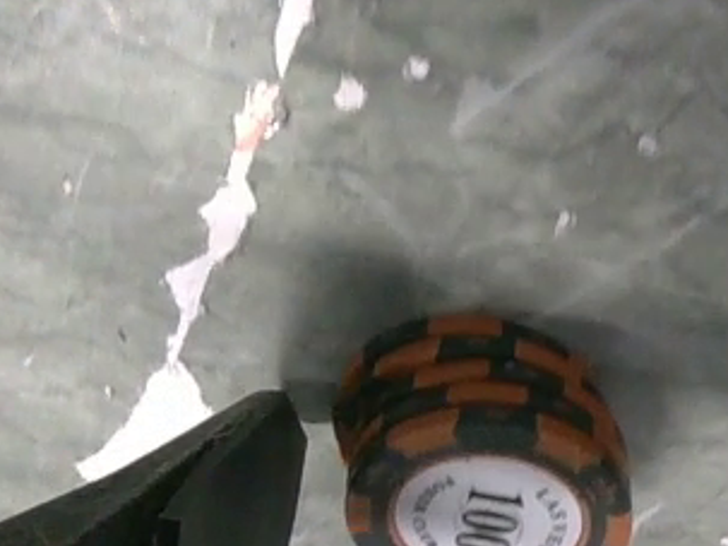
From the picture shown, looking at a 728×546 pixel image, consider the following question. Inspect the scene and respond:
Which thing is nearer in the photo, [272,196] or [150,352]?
[272,196]

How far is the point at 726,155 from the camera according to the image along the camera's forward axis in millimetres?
121

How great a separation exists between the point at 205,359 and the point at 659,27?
80 millimetres

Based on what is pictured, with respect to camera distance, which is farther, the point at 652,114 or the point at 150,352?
the point at 150,352

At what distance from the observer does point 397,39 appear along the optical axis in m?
0.121

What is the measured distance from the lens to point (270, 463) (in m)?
0.139

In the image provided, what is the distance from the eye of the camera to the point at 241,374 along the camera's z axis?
0.157 m

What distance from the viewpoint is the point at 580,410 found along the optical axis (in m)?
0.136

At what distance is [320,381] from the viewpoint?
0.155m

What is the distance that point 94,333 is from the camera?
0.157m

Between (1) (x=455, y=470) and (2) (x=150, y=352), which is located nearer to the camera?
(1) (x=455, y=470)

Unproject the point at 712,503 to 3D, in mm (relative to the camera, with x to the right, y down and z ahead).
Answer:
(55, 37, 157)

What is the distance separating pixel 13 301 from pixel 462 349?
63 mm

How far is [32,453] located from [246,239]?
0.058m

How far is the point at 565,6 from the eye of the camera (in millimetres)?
114

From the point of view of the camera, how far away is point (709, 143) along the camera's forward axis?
0.396 feet

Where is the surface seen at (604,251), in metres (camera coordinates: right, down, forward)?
(0.031, -0.003, 0.133)

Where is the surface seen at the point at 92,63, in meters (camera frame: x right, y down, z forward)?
(-0.031, -0.024, 0.131)

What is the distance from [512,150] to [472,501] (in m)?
0.047

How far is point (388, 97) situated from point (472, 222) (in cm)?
2.0

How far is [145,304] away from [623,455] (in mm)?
69
